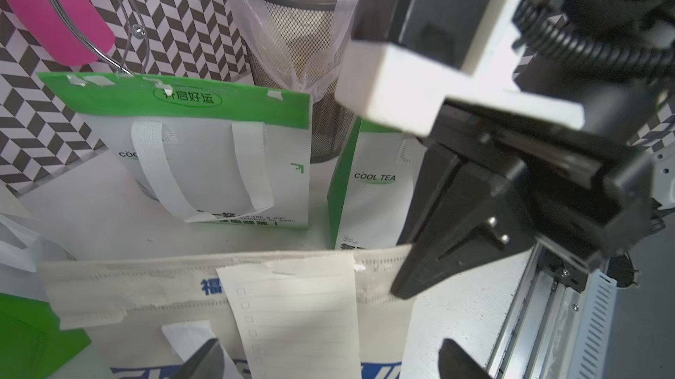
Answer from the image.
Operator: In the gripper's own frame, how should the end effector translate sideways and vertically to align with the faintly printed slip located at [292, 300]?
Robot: Move the gripper 1.5 centimetres to the left and 3.4 centimetres down.
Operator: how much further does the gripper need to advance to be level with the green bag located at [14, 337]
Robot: That'd be 12.3 centimetres.
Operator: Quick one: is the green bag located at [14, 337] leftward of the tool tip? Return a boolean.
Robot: True
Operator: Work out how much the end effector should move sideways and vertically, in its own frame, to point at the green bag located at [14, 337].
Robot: The in-plane displacement from the gripper axis to the green bag located at [14, 337] amounts to 32.2 centimetres to the left and 16.4 centimetres down.
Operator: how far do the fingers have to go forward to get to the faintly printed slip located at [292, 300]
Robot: 4.9 centimetres.
